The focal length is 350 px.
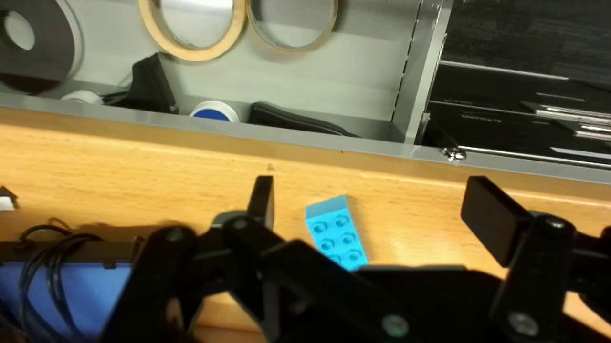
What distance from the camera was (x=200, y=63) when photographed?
0.414m

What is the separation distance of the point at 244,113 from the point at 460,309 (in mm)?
388

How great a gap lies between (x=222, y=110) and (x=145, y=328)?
0.363m

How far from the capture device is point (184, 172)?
0.971ft

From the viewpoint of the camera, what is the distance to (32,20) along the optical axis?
1.278 feet

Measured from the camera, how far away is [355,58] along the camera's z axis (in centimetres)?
40.7

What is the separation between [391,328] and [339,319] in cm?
1.1

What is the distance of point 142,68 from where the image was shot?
1.231 ft

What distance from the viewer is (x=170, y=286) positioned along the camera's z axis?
0.086 meters

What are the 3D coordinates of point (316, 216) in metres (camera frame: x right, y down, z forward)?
(0.008, 0.037, 0.297)

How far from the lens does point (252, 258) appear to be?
0.326 ft

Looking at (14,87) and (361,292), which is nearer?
(361,292)

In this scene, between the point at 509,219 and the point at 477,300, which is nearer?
the point at 477,300

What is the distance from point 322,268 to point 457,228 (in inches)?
10.25

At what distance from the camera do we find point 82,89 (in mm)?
428

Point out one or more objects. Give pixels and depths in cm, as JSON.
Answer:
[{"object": "block", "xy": [336, 234], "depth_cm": 30.5}]

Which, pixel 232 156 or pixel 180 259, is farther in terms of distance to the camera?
pixel 232 156

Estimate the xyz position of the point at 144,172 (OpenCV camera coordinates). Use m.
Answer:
(-0.139, 0.000, 0.299)
